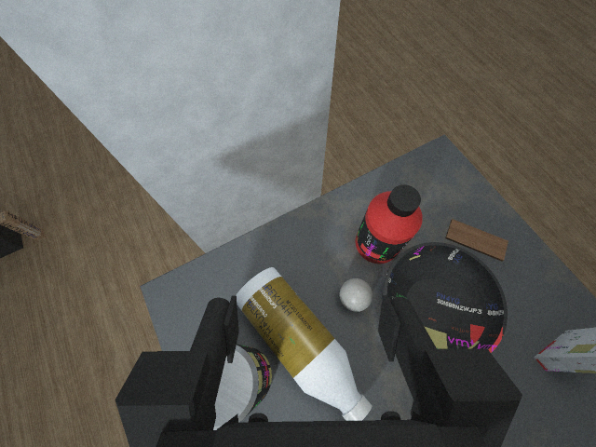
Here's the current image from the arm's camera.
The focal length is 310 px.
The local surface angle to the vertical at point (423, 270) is 62°.
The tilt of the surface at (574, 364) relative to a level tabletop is 90°.
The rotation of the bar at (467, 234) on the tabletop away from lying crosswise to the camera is 26°.
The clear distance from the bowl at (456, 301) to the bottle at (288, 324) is 59 millimeters.
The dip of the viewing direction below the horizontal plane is 67°.
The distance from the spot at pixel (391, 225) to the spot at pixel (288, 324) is 151 millimeters.
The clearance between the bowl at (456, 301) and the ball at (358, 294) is 12 millimeters.
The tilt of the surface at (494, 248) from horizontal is 0°.
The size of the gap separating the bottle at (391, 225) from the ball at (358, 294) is 34 millimeters.
